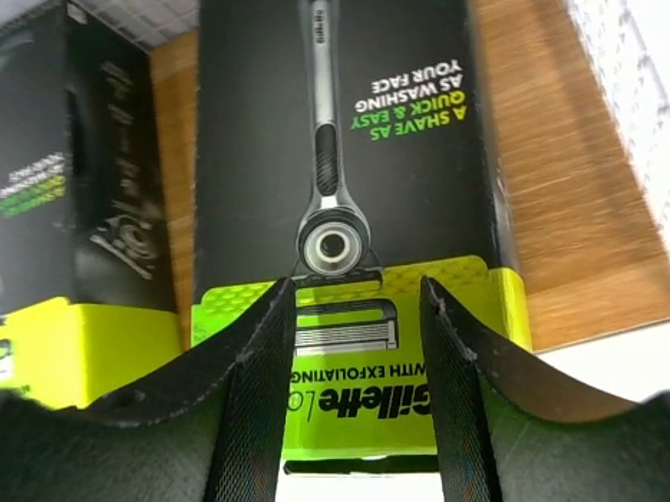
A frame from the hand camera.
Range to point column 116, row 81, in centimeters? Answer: 24.9 cm
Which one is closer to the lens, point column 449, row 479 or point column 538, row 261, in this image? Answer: point column 449, row 479
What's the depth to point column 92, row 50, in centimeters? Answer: 24.1 cm
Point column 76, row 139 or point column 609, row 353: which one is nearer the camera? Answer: point column 609, row 353
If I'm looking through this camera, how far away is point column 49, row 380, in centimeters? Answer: 19.6 cm
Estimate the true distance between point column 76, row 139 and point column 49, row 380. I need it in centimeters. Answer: 9.0 cm
